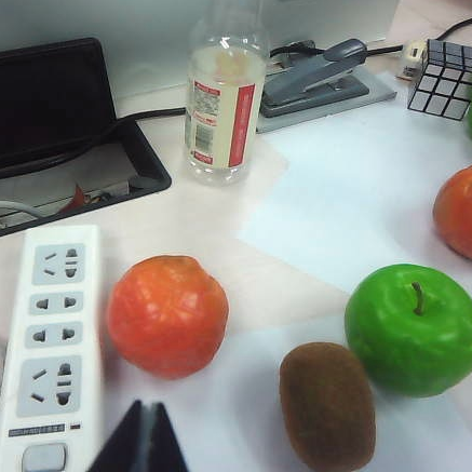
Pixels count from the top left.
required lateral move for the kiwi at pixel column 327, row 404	right
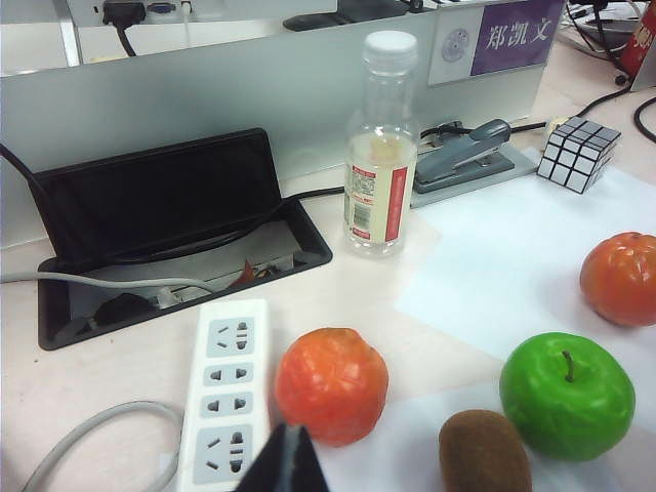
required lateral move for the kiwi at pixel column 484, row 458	right
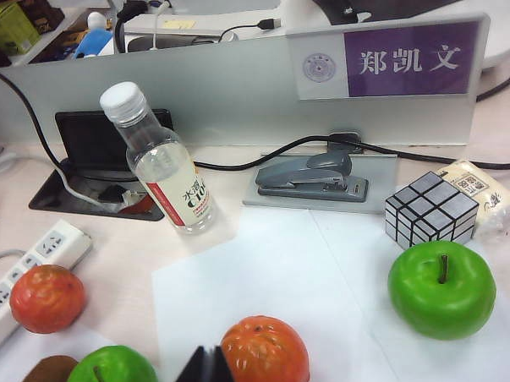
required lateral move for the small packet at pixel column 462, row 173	right
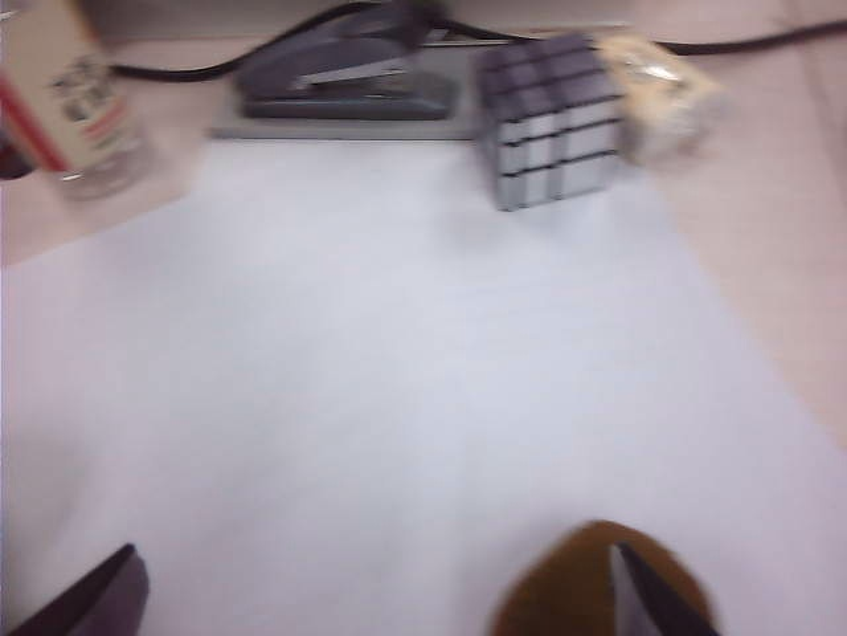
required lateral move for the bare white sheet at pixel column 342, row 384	left
